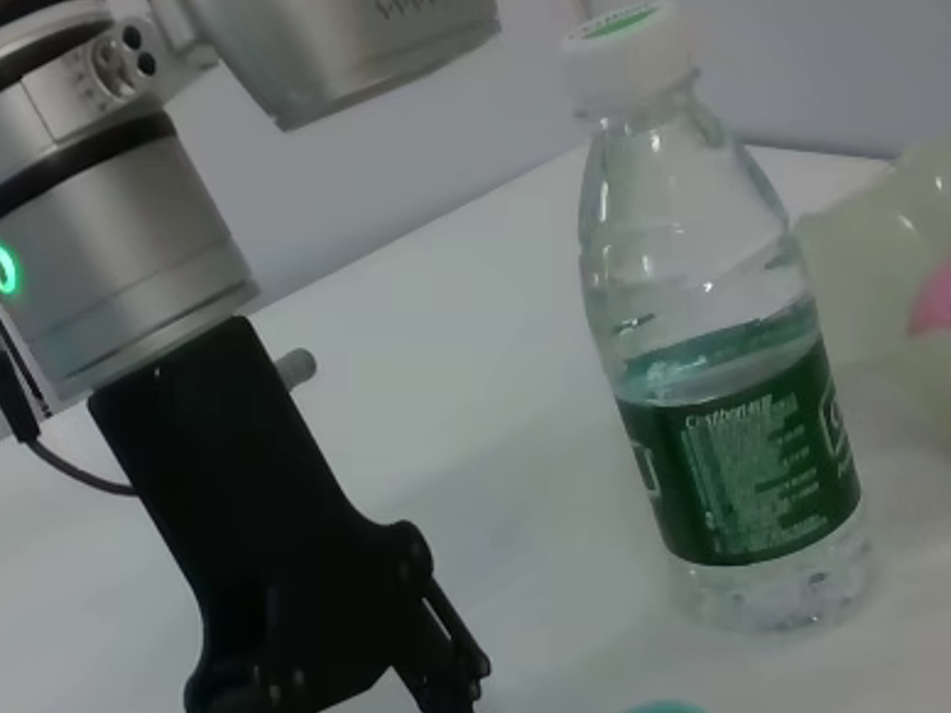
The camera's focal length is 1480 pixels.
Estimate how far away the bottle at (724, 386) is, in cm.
41.7
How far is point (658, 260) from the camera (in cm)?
38.8
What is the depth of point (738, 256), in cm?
38.7
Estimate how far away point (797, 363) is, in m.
0.40
